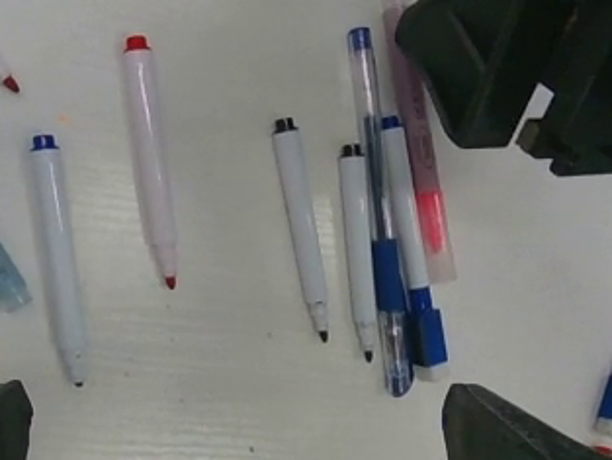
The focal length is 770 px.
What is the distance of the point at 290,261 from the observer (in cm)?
30.0

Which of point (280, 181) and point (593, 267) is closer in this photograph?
point (280, 181)

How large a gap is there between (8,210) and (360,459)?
6.72 inches

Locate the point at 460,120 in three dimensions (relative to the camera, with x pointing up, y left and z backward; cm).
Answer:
(3.5, -5.0, -25.8)

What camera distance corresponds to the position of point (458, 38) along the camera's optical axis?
0.884 ft

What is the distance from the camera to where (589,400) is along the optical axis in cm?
37.8

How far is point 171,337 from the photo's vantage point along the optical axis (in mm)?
275

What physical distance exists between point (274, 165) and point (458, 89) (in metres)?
0.07

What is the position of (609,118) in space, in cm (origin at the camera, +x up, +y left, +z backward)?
(3.1, -8.6, -22.7)

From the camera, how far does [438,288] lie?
335 millimetres

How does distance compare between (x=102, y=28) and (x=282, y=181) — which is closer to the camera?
(x=102, y=28)

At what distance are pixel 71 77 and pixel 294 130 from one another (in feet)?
0.28

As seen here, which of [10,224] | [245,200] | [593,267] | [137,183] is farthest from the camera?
[593,267]

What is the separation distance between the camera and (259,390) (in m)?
0.29

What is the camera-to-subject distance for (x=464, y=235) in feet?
1.12

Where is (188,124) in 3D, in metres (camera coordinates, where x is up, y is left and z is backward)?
(0.038, 0.043, -0.281)

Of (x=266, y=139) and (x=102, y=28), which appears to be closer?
(x=102, y=28)

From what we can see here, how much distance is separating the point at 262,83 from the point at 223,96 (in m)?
0.02

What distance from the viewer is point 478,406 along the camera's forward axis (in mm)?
132

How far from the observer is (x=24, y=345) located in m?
0.25

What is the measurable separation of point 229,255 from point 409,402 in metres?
0.10

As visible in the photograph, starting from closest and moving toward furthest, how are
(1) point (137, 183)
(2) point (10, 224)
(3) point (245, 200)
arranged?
(2) point (10, 224), (1) point (137, 183), (3) point (245, 200)

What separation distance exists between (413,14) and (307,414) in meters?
0.16
